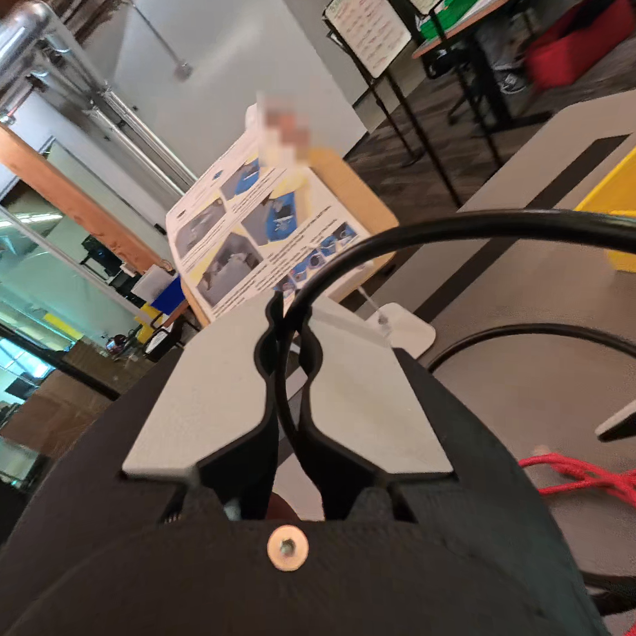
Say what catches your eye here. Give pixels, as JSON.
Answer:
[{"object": "black ethernet cord", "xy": [492, 221]}]

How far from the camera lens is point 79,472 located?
0.193 ft

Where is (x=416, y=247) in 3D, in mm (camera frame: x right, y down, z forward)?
(555, -404, 1964)

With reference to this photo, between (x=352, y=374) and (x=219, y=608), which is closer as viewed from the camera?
(x=219, y=608)

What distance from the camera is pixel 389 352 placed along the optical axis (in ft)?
0.31

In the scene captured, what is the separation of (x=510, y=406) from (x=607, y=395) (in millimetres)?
83

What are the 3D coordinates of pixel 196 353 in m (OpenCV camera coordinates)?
(-0.034, 0.010, 0.089)

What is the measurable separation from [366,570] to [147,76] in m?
4.88

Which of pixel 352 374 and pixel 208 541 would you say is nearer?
pixel 208 541

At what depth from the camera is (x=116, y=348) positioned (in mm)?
4669

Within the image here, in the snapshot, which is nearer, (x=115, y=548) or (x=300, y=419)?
(x=115, y=548)

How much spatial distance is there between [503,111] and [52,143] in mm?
3948

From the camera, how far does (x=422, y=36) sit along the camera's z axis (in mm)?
2326

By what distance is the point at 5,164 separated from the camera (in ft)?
6.49

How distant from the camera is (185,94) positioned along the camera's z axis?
3742 mm

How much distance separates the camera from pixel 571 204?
1.751 ft

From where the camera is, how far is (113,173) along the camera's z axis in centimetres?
326.1

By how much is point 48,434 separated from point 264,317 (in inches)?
145.31
